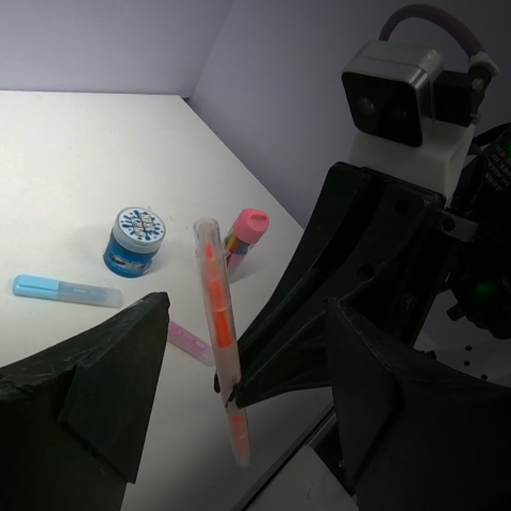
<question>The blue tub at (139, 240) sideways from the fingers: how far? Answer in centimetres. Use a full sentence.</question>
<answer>Laterally, the blue tub at (139, 240) lies away from the gripper tips by 14.4 cm left.</answer>
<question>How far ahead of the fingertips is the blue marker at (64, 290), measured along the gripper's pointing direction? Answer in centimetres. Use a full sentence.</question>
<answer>Ignoring sideways offset, the blue marker at (64, 290) is ahead of the fingertips along the approach axis by 19.3 cm.</answer>
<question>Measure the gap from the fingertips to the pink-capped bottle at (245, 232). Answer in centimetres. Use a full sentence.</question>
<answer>Measured at the fingertips, my distance to the pink-capped bottle at (245, 232) is 41.1 cm.</answer>
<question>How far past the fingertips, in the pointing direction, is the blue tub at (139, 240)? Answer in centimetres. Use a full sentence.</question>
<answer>Along where the gripper points, the separation between its tips and the blue tub at (139, 240) is 25.7 cm.</answer>
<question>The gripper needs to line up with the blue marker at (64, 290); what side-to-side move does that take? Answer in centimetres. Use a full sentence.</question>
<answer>Centering the tool tip on the blue marker at (64, 290) calls for a sideways translation of 22.1 cm left.</answer>
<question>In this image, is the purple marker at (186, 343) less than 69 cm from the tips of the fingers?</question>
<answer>Yes</answer>
